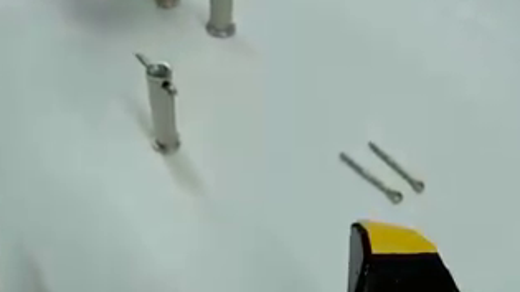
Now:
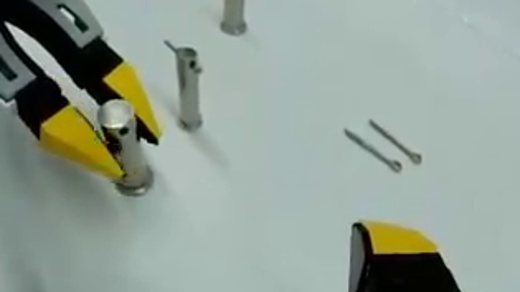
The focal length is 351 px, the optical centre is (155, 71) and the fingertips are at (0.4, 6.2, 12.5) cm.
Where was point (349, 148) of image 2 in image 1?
[345, 175]
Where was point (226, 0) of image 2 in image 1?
out of view
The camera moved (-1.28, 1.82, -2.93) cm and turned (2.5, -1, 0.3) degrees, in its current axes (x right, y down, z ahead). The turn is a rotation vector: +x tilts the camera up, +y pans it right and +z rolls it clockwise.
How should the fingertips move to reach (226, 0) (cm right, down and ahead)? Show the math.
Same point in image 1: out of view, so can't triangulate
Depth ≈ 31.4 cm
Right of the camera ≈ 6.6 cm
Down from the camera ≈ -6.6 cm
Offset = (right, down, depth) - fingertips = (6.6, -6.6, 31.4) - (0.4, 6.2, 12.5) = (6.2, -12.8, 18.9) cm
Is that point where the fingertips would close? no
